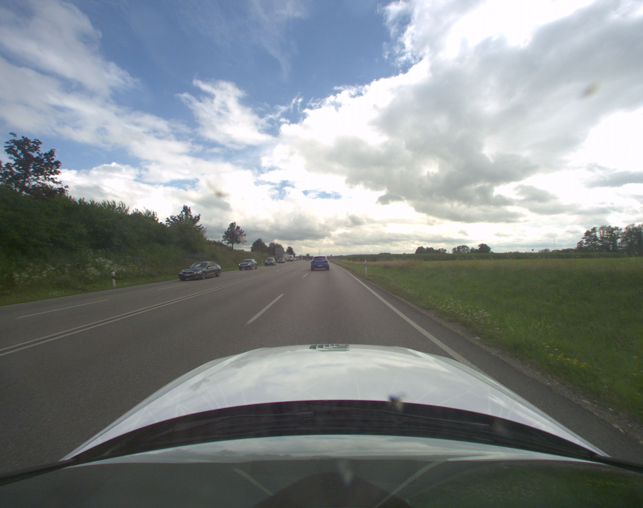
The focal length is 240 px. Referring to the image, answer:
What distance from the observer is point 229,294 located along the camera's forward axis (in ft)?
33.4

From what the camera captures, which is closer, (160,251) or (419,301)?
(419,301)

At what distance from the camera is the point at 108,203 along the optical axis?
37.1 m

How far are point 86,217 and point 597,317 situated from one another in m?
29.1

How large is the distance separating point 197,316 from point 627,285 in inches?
382

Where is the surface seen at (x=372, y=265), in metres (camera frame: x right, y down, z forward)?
(6.32, 1.45, 30.12)

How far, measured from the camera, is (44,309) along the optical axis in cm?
886

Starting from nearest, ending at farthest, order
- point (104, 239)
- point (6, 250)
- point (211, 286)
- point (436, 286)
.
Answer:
point (436, 286)
point (211, 286)
point (6, 250)
point (104, 239)

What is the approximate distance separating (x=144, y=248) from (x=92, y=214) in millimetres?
7567

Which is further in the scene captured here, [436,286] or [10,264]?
[10,264]

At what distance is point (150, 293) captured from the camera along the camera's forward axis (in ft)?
40.6

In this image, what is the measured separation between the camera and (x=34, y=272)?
14.9 meters

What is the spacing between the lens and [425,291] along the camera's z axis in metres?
9.25

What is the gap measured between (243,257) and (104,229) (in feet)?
120

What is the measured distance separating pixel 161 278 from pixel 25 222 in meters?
9.42

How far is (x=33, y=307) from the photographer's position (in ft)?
31.1

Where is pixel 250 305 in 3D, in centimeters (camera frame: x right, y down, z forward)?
(-222, 158, 772)

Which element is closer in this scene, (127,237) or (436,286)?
(436,286)

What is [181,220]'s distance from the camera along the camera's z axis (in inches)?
1342

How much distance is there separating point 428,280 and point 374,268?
14.4 meters

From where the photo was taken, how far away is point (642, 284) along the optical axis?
15.4ft

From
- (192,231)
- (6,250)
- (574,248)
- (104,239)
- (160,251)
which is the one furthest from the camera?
(192,231)

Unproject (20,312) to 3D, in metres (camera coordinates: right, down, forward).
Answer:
(-10.16, 1.94, 8.47)
